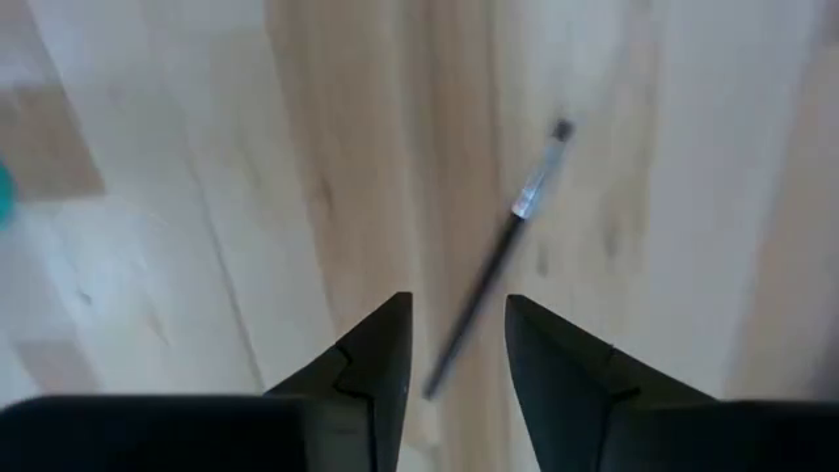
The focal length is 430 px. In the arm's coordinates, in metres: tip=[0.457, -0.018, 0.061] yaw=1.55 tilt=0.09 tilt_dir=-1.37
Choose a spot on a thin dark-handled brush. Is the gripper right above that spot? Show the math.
Thin dark-handled brush: pixel (505, 236)
Spot straight below the gripper: (461, 227)
Gap right in the picture ≈ 0.017 m
Gap up in the picture ≈ -0.004 m
Picture right, in the arm's axes = (cos(yaw), sin(yaw)) = (cos(1.55), sin(1.55)) = (0.021, 1.000)
Picture up, in the arm's axes = (-sin(yaw), cos(yaw)) = (-1.000, 0.021)
Move = gap right × picture right + gap up × picture up = 0.017 × (0.021, 1.000) + (-0.004) × (-1.000, 0.021) = (0.004, 0.017) m
New position = tip + move = (0.457, -0.018) + (0.004, 0.017) = (0.461, -0.001) m
Distance to move = √(0.004² + 0.017²) = 0.017 m
Lined up (within 0.02 m)? 0.017 < 0.02, so yes
